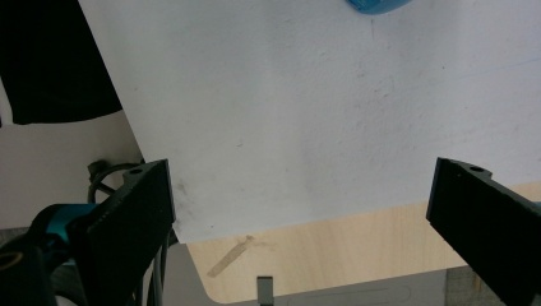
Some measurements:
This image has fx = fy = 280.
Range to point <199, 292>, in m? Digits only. 1.167
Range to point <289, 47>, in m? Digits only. 0.242
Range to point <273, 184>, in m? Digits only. 0.288
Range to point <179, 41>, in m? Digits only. 0.242
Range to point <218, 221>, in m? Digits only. 0.305
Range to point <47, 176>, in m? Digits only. 1.008
